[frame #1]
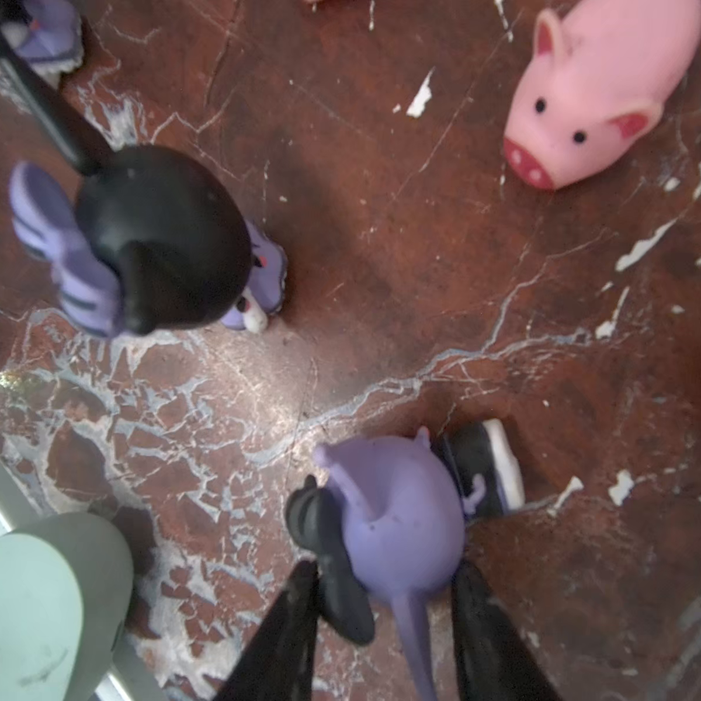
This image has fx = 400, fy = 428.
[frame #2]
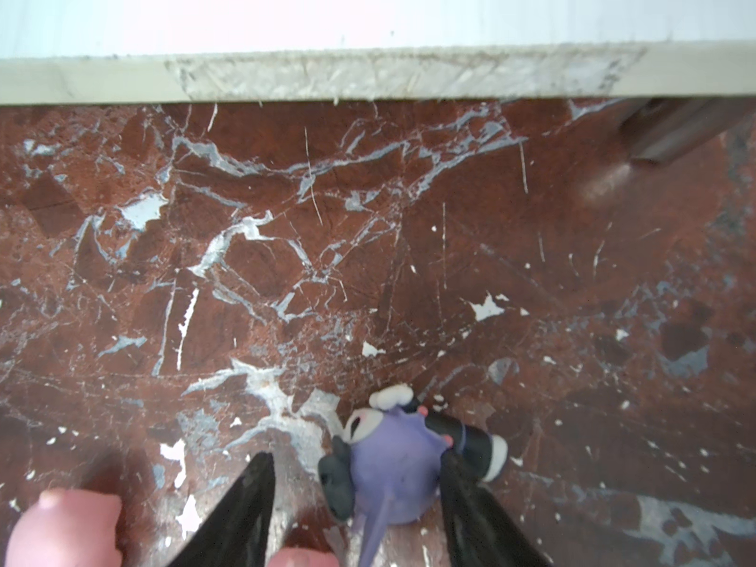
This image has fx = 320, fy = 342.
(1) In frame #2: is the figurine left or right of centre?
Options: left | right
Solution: left
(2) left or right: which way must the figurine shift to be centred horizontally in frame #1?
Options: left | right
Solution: left
